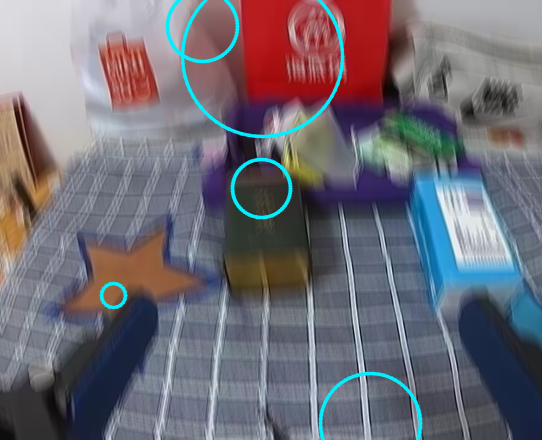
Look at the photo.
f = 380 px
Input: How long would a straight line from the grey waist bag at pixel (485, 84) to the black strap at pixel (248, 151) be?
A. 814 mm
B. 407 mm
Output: B
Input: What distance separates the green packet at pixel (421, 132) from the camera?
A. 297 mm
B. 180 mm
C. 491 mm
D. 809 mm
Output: C
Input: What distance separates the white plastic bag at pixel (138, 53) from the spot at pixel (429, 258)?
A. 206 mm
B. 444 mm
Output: B
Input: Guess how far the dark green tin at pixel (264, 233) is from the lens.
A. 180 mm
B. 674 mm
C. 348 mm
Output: C
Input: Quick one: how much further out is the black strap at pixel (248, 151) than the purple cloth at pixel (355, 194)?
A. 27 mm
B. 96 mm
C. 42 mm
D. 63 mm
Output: B
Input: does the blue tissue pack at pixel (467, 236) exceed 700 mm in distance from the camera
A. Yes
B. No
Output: B
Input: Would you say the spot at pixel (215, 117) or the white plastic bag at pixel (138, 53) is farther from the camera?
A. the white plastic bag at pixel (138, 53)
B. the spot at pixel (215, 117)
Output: B
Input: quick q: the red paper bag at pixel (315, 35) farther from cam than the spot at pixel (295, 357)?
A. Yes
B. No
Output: A
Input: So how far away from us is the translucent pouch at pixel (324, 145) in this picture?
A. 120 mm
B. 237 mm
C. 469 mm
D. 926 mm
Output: C
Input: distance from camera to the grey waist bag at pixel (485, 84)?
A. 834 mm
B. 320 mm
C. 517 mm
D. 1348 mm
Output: C
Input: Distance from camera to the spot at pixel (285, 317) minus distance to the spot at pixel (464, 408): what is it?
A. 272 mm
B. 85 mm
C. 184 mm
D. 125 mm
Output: B
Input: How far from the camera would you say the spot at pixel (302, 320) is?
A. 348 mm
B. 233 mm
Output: A
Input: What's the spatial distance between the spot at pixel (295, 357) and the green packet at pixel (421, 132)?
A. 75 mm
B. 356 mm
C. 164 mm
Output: B
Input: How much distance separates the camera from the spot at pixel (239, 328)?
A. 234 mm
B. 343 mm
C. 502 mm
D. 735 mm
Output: B
